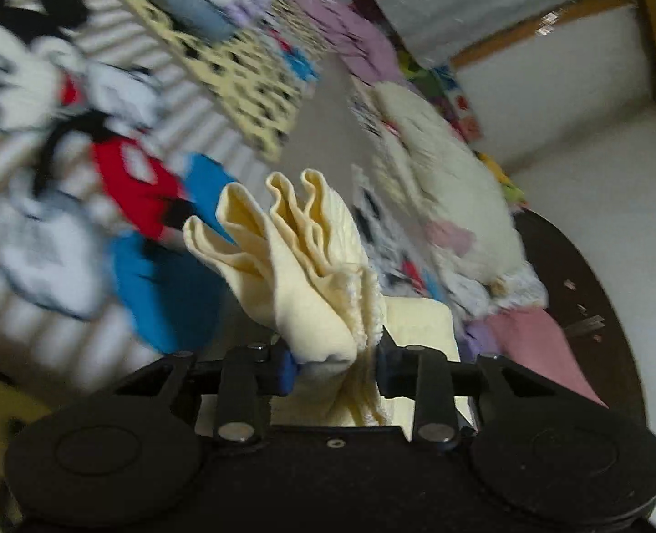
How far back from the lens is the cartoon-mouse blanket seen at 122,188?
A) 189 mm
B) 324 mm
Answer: A
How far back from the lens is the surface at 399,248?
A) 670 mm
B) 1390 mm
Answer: A
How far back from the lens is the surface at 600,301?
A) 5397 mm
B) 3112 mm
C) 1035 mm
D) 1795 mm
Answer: C
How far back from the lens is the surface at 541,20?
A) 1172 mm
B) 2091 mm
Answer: A
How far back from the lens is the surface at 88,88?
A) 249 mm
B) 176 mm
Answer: B
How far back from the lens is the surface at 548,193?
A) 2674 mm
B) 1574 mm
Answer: B
